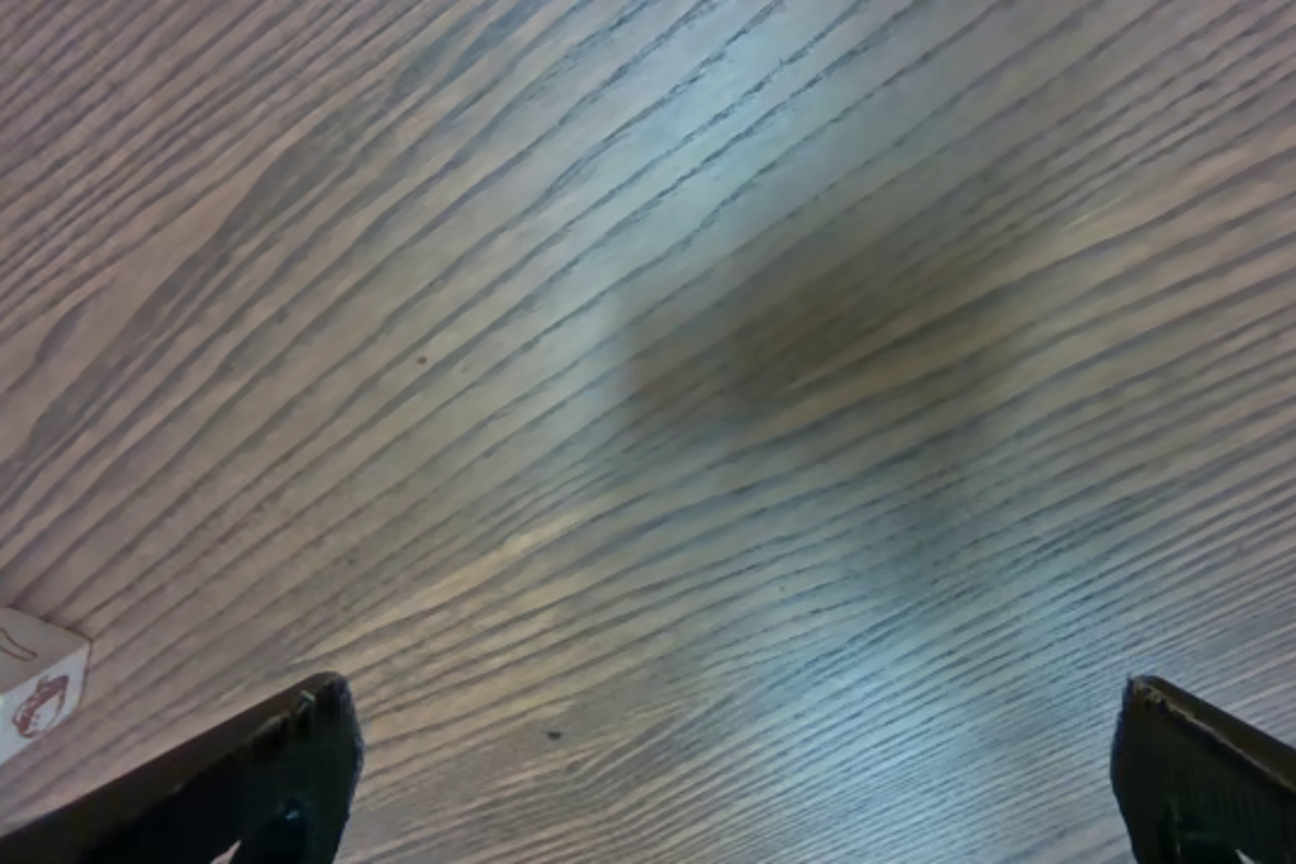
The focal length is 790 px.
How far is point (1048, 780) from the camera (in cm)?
23.6
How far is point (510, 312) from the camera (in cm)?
20.8
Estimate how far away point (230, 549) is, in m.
0.235
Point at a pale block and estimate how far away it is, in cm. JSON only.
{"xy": [27, 655], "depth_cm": 23.6}
